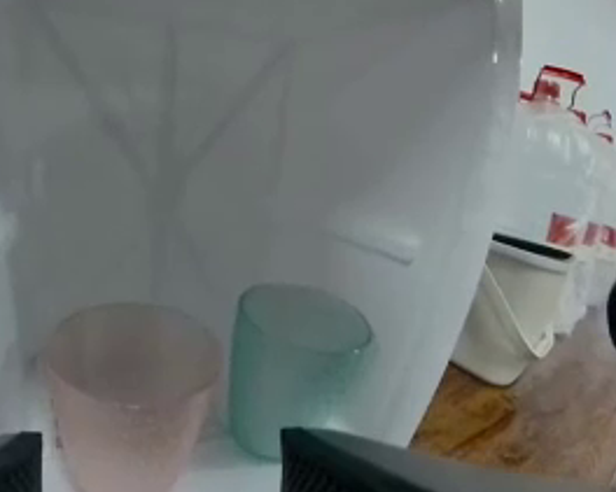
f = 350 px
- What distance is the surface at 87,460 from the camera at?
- Looking through the camera, the surface at 87,460 is about 4.9 inches away.
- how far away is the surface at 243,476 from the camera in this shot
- The camera sees the surface at 243,476 at a depth of 8.0 inches.
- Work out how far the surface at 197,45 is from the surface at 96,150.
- Taking depth into account, the surface at 197,45 and the surface at 96,150 are 4.3 inches apart.
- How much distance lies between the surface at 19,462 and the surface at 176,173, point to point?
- The Euclidean distance from the surface at 19,462 to the surface at 176,173 measures 9.2 inches.
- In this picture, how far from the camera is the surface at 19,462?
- The surface at 19,462 appears at a camera distance of 2.0 inches.
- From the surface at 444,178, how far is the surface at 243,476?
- The segment joining the surface at 444,178 and the surface at 243,476 has a length of 8.5 inches.
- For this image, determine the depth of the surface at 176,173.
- The distance between the lens and the surface at 176,173 is 10.0 inches.
